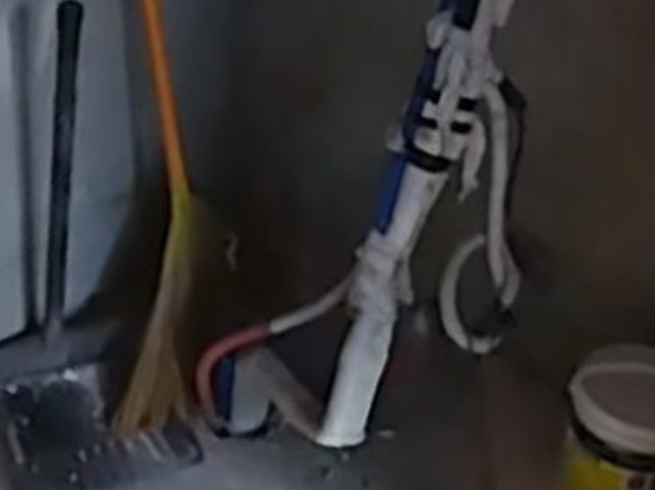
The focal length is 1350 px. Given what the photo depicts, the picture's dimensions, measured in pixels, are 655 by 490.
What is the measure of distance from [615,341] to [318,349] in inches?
15.67

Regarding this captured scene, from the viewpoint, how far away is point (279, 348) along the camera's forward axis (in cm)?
187.6

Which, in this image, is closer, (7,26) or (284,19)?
(7,26)

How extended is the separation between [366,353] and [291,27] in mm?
460

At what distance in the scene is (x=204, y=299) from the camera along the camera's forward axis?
1.983m

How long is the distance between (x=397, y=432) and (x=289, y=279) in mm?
270

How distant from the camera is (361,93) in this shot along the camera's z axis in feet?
6.025

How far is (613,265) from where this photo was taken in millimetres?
1745

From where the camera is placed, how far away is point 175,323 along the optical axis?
1.982 m

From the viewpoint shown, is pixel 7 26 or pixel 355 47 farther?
pixel 355 47

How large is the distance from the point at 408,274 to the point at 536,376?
233 millimetres

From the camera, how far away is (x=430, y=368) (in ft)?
6.071

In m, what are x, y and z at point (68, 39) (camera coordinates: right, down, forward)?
(-0.315, -0.250, 1.612)

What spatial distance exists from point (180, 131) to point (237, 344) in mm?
308

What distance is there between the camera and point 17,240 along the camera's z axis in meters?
1.772

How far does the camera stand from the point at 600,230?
68.92 inches

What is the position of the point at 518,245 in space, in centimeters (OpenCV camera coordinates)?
(24.8, 0.1, 178.9)

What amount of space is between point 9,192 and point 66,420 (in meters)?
0.338

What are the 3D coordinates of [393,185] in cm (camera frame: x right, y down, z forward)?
(7.7, -7.0, 159.5)

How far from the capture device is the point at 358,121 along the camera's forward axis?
1.850 m
